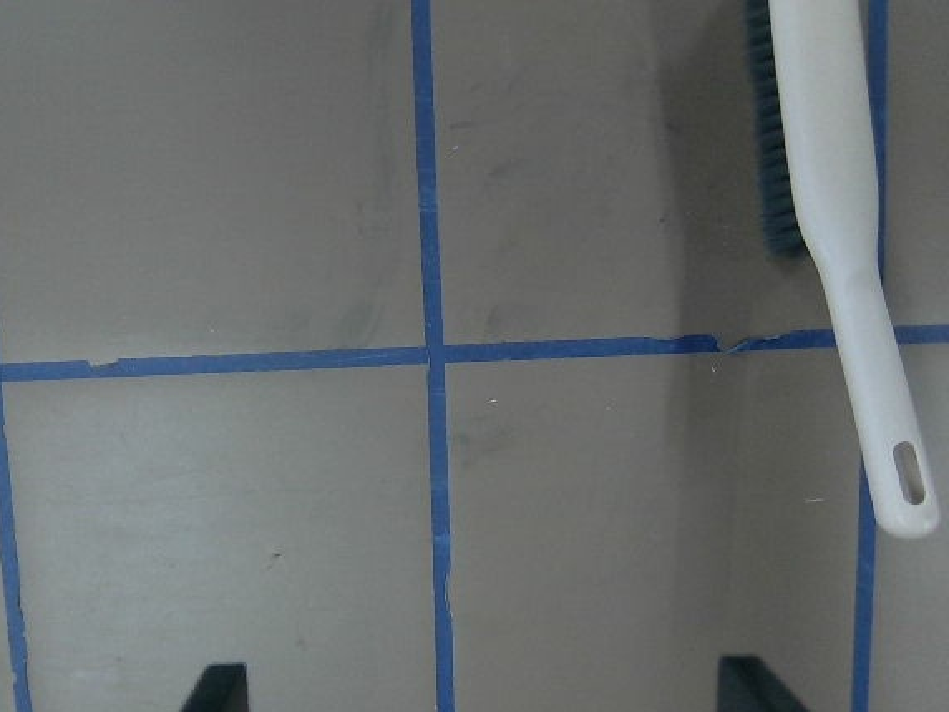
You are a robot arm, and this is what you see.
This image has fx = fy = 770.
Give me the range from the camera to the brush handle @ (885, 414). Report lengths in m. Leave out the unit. 0.343
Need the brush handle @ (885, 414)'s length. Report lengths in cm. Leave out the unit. 12.3
